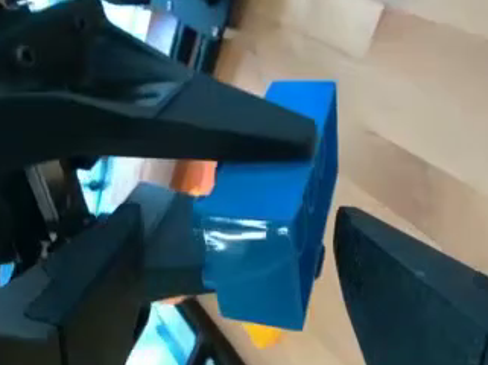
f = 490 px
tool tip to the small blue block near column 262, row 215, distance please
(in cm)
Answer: 0.9 cm.
